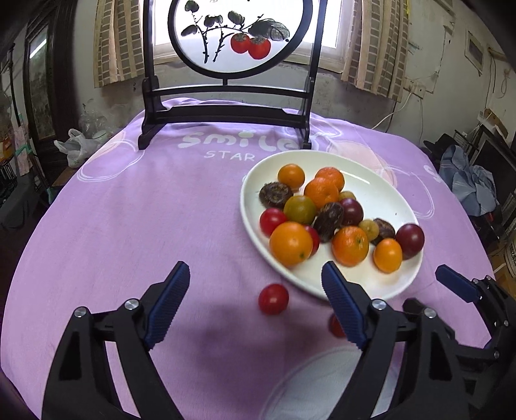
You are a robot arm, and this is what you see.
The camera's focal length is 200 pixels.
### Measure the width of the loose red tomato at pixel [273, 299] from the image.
about 2.7 centimeters

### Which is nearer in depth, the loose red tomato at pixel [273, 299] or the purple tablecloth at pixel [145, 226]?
the loose red tomato

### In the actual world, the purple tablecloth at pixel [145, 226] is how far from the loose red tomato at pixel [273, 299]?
about 17.4 centimeters

